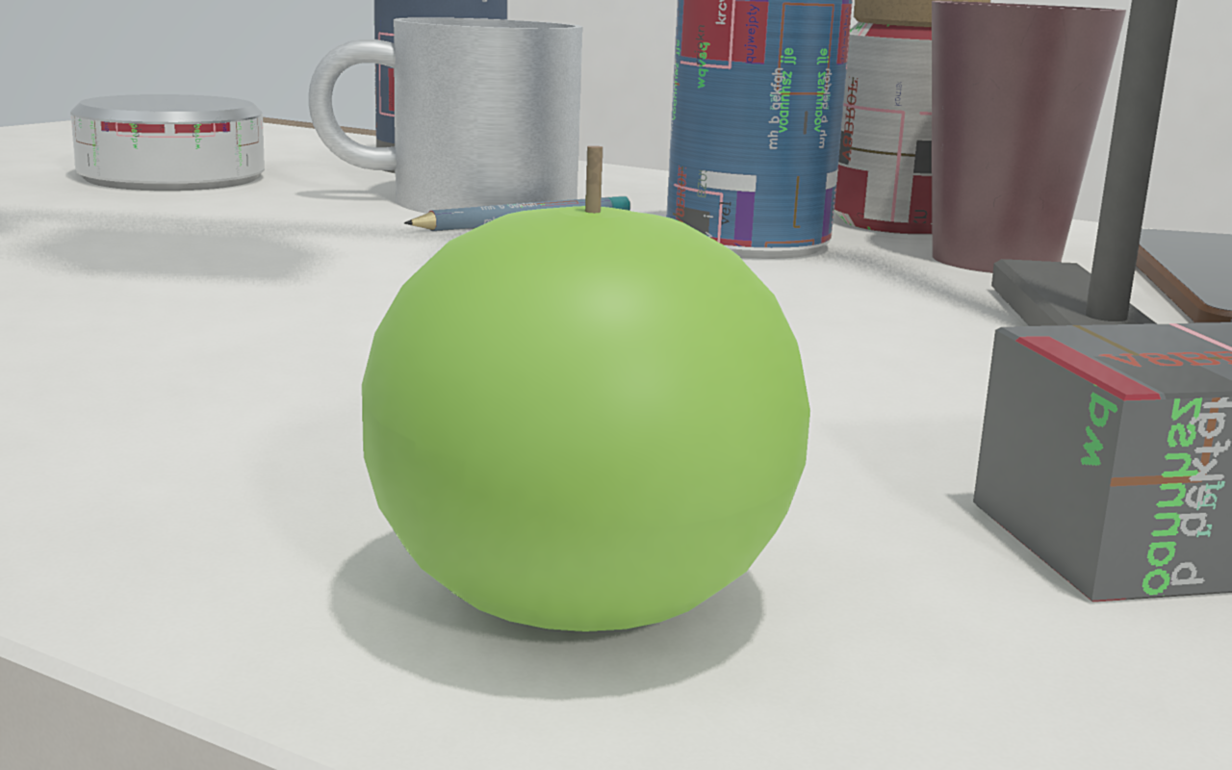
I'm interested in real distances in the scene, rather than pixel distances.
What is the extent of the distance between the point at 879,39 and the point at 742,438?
0.40 m

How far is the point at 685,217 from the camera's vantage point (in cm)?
51.4

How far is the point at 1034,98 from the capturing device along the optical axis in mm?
474

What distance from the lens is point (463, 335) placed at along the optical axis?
0.625 feet

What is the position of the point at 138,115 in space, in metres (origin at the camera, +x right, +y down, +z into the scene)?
(-0.209, -0.118, 0.587)

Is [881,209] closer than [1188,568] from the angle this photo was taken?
No

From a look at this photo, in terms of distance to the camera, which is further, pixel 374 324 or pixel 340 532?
pixel 374 324

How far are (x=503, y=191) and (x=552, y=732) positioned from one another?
15.66 inches

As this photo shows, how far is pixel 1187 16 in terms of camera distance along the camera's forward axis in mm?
844

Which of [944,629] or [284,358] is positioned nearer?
[944,629]

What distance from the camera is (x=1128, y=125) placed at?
1.217 ft

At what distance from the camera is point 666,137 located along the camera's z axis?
1042 millimetres

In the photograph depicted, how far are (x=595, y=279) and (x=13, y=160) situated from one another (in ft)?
1.87

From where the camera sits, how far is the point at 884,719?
0.646 feet

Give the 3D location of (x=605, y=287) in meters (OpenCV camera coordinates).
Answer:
(-0.001, -0.014, 0.190)

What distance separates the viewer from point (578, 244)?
196 millimetres

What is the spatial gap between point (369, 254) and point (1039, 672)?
332mm
